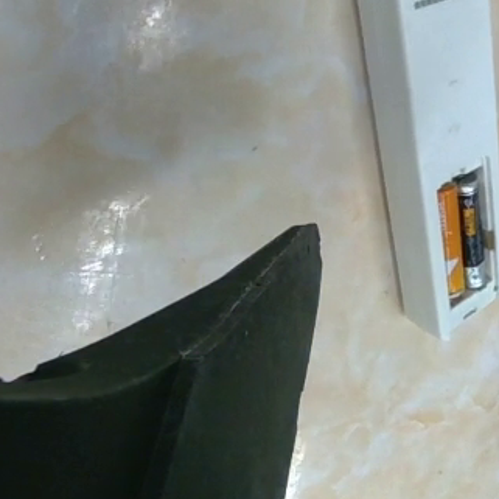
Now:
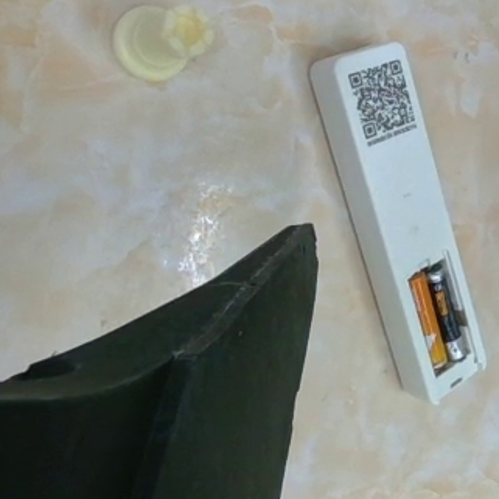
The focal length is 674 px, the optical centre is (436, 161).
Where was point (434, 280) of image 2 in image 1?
[465, 193]
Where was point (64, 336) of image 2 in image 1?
out of view
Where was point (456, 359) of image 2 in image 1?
[474, 288]
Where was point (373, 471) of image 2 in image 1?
[358, 405]
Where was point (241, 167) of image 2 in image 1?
[230, 15]
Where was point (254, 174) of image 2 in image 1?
[247, 28]
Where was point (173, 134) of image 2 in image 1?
out of view
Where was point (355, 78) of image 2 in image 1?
out of view
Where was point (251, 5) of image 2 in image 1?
out of view
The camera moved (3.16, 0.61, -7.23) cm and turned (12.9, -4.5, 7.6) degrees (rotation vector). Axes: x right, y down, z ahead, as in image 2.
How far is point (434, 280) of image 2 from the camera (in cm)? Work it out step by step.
Same point in image 1: (465, 193)
Lens distortion: small
Without the rotation = (465, 193) rotated by (-12.9, 4.5, -7.6) degrees = (535, 342)
Parallax in x = 535 − 434 = 101 px
Pixels from centre = 535 − 436 = 99 px
Depth = (focal length × move right − pixels from centre × move ahead) / parallax = (674 × 3.16 − 99 × (-7.23)) / 101 = (2129.84 − (-715.77)) / 101 = 2845.61 / 101 = 28.2 cm
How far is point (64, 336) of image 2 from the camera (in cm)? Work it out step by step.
Same point in image 1: out of view, so can't triangulate
Depth by eye ≈ 20.7 cm
